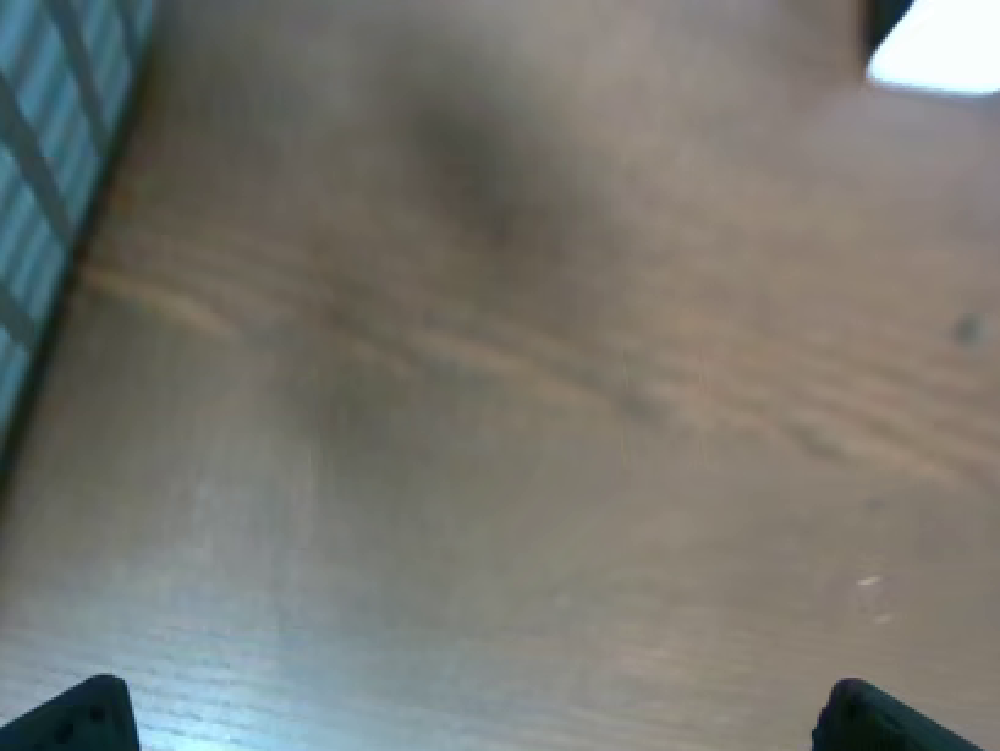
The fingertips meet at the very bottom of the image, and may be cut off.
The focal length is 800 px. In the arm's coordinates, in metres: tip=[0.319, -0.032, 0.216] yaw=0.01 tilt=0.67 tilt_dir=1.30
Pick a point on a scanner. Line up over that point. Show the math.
Scanner: at (976, 37)
Where the gripper would land: (346, 626)
Offset right in the image ~ 0.284 m
Offset up in the image ~ 0.274 m
Image right, in the arm's axes = (cos(yaw), sin(yaw)) = (cos(0.01), sin(0.01)) = (1.000, 0.010)
Image up, in the arm's axes = (-sin(yaw), cos(yaw)) = (-0.010, 1.000)
Move = offset right * image right + offset up * image up = 0.284 * (1.000, 0.010) + 0.274 * (-0.010, 1.000) = (0.281, 0.277) m
Goal = tip + move = (0.319, -0.032) + (0.281, 0.277) = (0.600, 0.245) m
Distance to move = sqrt(0.281**2 + 0.277**2) = 0.395 m
Lined up to begin with (within 0.02 m)? 0.395 >= 0.02, so no
